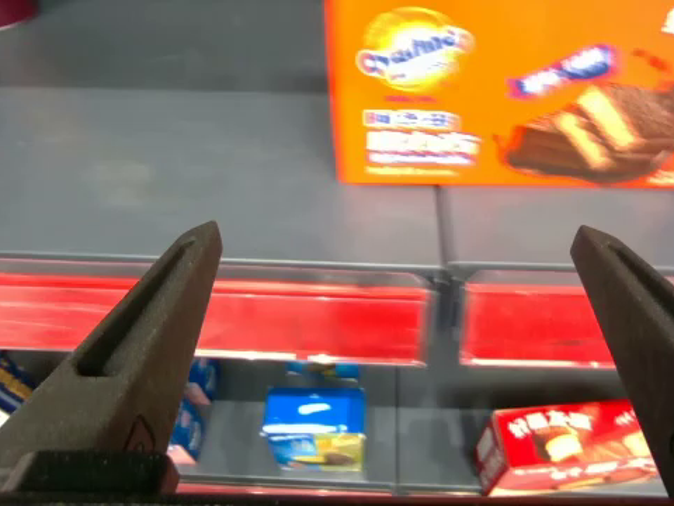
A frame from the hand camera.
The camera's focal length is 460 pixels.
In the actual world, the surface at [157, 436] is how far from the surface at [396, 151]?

~17.4 cm.

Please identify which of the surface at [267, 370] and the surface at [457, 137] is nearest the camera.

The surface at [457, 137].

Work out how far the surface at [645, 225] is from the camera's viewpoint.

~21.5 cm.

